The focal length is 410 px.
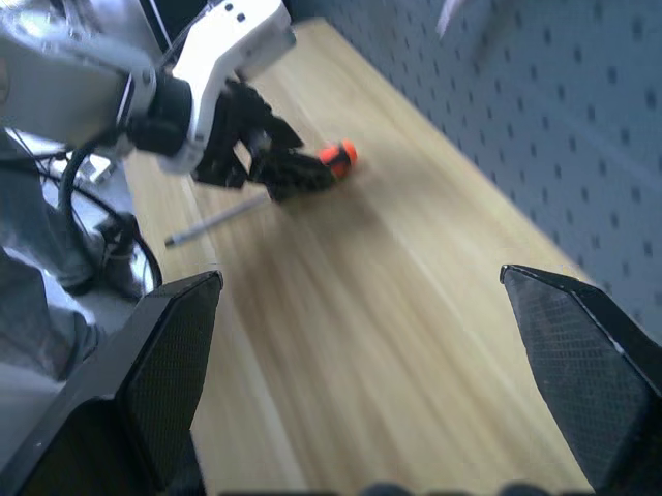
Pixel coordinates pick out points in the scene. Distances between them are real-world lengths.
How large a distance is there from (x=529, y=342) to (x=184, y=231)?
300 millimetres

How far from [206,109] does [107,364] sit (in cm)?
20.6

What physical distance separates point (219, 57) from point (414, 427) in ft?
0.810

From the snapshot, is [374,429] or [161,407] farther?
[374,429]

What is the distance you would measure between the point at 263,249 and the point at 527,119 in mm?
220

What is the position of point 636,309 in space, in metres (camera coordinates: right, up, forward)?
(0.217, -0.044, 0.282)

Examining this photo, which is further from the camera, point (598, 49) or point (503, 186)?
point (503, 186)

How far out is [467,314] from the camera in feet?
0.945

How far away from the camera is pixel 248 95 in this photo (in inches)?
10.35

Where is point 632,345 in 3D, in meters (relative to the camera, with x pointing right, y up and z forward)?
(0.049, -0.016, 0.065)

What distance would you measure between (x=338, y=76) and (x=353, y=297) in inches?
11.16

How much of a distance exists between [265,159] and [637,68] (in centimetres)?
21.8

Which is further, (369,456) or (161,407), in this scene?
(369,456)

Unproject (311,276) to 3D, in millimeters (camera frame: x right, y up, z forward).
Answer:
(-10, -22, 304)

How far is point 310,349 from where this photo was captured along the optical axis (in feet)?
0.890

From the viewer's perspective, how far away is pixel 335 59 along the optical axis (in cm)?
48.5

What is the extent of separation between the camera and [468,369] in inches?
10.48

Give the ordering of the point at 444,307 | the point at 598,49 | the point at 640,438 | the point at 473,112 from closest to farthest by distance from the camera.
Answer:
the point at 640,438 < the point at 598,49 < the point at 444,307 < the point at 473,112

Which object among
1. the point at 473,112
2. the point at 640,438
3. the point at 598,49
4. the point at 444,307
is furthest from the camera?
the point at 473,112

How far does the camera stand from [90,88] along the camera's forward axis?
0.692 feet

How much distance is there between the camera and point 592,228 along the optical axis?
28.7cm

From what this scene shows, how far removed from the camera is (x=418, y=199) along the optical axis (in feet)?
1.145

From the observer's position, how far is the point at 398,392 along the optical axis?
10.10 inches
